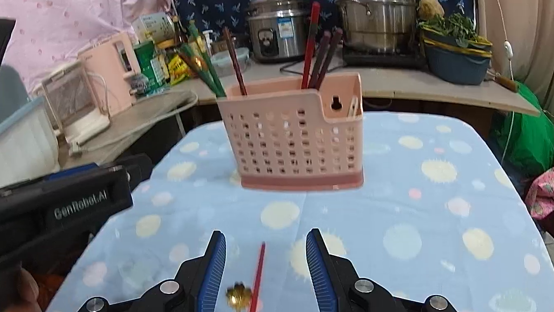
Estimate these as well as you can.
Prompt: Which half of the photo should I crop off to remove the part of the dotted blue cloth at (437,219), right or left?
Response: right

Prompt: Should someone behind the camera, looking the same way, grab the dotted blue cloth at (437,219) with their left or right hand if they want to reach across their body?
Response: left

